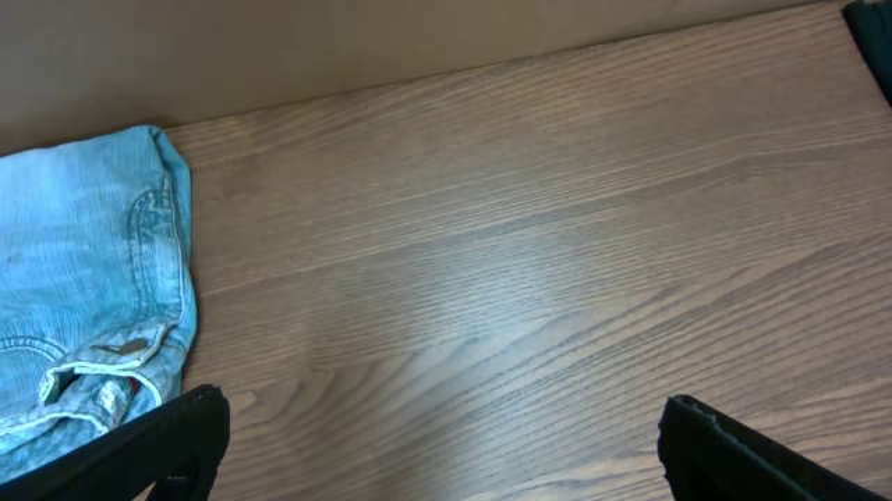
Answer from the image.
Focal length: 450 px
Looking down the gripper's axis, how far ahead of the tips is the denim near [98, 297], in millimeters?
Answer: 216 mm.
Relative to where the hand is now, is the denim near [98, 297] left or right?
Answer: Left.
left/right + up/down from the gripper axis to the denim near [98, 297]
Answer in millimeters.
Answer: Left: 263 mm, down: 107 mm.
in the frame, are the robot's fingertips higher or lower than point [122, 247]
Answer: Lower.
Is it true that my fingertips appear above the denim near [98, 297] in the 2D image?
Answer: No.
